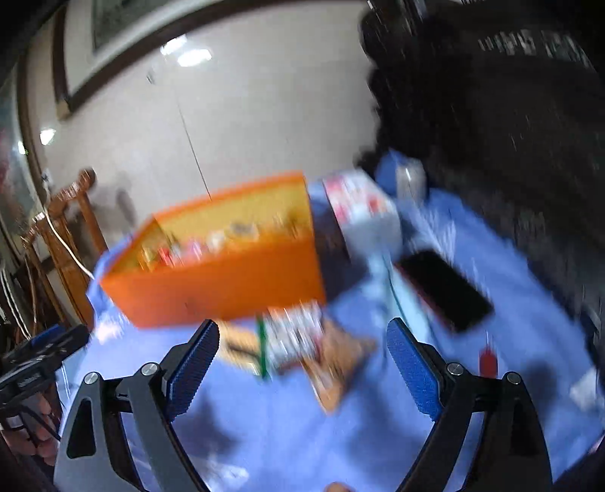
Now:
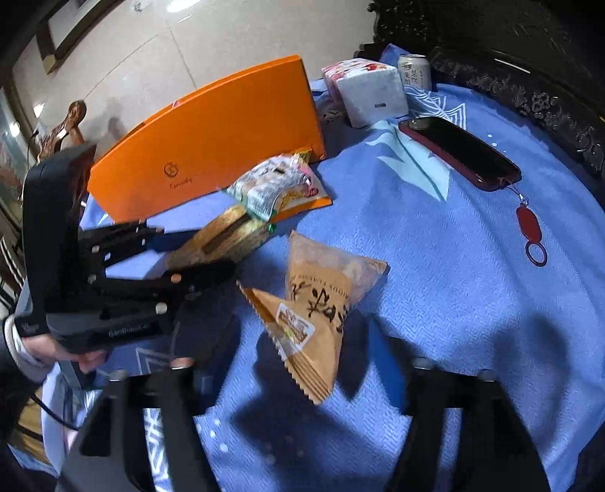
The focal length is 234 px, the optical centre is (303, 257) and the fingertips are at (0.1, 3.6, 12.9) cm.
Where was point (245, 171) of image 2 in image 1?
[256, 314]
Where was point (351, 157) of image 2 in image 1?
[348, 309]
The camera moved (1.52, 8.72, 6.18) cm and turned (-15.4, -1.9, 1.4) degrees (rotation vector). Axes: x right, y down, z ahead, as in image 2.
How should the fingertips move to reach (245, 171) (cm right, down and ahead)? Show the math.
In image 1: (256, 314)
Lens distortion: too large to triangulate
Estimated depth ≈ 24.1 cm
Right of the camera ≈ -6.4 cm
Down from the camera ≈ -9.6 cm
Offset = (right, down, depth) − fingertips = (-6.4, -9.6, 24.1) − (0.1, 3.6, 12.9) = (-6.5, -13.2, 11.2) cm
Is that point where the fingertips would close? no
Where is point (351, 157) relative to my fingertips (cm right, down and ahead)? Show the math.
In image 1: (348, 309)
Lens distortion: too large to triangulate
Estimated depth ≈ 22.5 cm
Right of the camera ≈ 5.0 cm
Down from the camera ≈ -10.5 cm
Offset = (right, down, depth) − fingertips = (5.0, -10.5, 22.5) − (0.1, 3.6, 12.9) = (4.9, -14.1, 9.6) cm
Is that point where the fingertips would close? no
